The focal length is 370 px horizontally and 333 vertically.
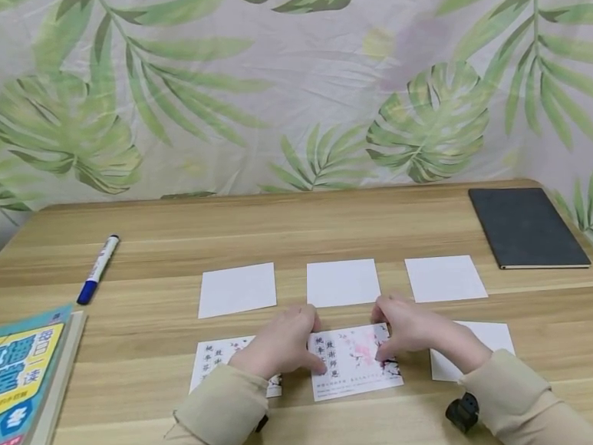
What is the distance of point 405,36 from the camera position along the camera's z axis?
0.544 metres

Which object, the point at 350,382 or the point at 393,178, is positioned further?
the point at 393,178

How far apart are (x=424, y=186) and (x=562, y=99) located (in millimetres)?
301

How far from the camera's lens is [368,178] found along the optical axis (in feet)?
2.397

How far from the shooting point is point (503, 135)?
25.57 inches

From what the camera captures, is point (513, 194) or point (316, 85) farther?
point (513, 194)

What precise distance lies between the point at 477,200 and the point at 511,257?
0.165 m

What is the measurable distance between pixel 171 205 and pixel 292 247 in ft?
0.914

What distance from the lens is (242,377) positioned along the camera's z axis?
37.2 centimetres

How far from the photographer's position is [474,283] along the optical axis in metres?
0.545

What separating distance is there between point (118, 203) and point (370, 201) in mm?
498

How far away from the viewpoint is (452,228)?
2.071 feet

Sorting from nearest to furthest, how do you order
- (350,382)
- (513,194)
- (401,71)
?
(350,382) → (401,71) → (513,194)

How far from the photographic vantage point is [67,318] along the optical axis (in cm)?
56.2

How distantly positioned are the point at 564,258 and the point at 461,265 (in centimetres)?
16.9

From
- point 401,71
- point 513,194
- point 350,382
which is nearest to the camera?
point 350,382

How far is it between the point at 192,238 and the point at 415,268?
385 mm

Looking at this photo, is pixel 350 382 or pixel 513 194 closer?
pixel 350 382

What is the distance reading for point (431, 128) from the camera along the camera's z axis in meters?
0.658

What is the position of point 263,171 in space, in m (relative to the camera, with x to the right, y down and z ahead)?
(-0.062, -0.112, 0.738)

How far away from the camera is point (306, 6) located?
0.530 metres

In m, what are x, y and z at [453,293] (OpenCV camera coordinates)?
(0.234, 0.119, 0.536)

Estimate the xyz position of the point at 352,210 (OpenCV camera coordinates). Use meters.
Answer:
(0.105, -0.025, 0.694)
